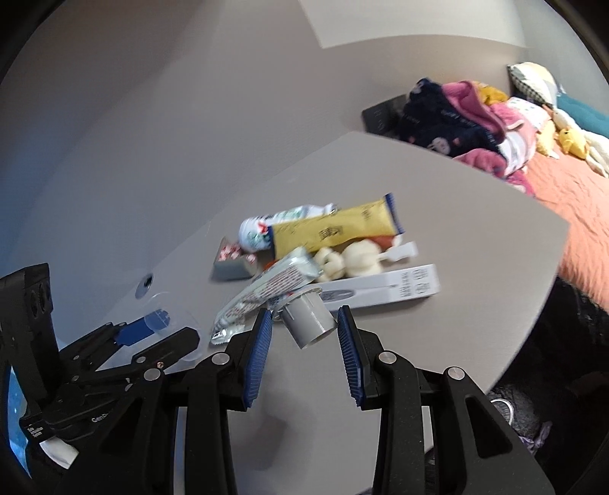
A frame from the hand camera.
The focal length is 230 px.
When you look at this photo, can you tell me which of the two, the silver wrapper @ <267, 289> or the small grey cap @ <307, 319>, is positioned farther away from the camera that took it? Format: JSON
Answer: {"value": "silver wrapper"}
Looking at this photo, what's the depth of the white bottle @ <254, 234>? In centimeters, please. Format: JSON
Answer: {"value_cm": 30.3}
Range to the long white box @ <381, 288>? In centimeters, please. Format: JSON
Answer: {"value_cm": 19.4}
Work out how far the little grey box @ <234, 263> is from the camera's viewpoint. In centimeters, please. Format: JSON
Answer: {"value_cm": 29.1}
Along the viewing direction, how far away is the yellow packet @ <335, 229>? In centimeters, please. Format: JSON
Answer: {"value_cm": 24.2}
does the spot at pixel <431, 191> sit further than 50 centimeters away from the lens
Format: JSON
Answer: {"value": false}
